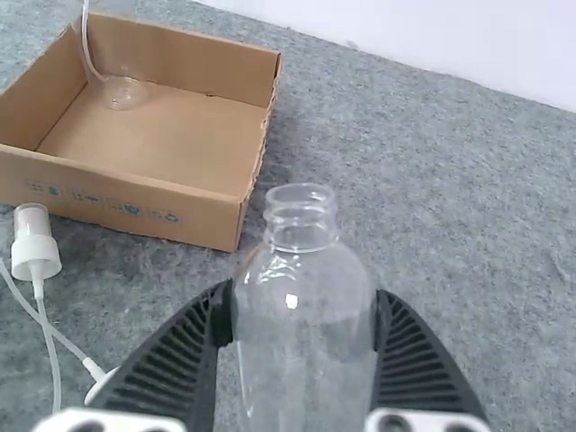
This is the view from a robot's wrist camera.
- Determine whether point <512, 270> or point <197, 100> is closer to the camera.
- Point <512, 270>
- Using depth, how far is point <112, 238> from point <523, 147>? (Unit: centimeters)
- 43.1cm
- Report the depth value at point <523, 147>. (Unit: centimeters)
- 45.6cm
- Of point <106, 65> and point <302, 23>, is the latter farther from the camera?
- Yep
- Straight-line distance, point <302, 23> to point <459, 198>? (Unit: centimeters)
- 30.1cm
